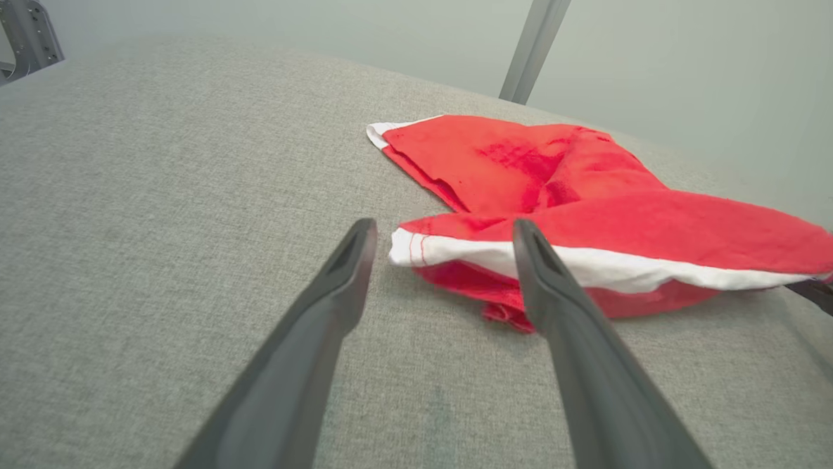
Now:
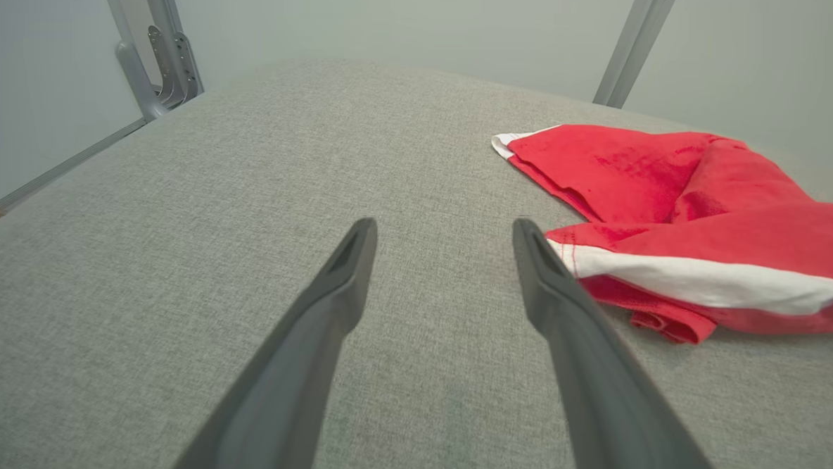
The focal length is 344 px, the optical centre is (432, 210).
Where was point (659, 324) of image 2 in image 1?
[504, 316]
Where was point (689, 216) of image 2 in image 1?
[547, 205]
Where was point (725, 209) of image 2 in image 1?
[578, 197]
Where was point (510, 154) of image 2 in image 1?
[384, 144]
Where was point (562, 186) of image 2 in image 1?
[433, 178]
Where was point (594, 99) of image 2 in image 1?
[500, 92]
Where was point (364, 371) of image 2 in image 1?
[168, 398]
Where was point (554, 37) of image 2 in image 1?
[460, 29]
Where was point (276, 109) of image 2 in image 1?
[116, 91]
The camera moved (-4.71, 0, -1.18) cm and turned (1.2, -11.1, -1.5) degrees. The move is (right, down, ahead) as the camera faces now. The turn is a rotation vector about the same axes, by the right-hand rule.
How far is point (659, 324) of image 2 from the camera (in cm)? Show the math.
In image 1: (504, 316)
Lens distortion: small
Corrected for the turn = (504, 316) rotated by (-1.2, 11.1, 1.5) degrees = (575, 334)
Shift in x = 575 - 659 = -84 px
Pixels from centre = 575 - 432 = 143 px
Depth = (focal length * move right - pixels from centre * move ahead) / shift = (344 * (-4.71) - 143 * (-1.18)) / (-84) = (-1620.24 - (-168.74)) / (-84) = -1451.5 / (-84) = 17.3 cm
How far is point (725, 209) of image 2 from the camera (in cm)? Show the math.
In image 1: (578, 197)
Lens distortion: too large to triangulate
Depth ~ 19.7 cm
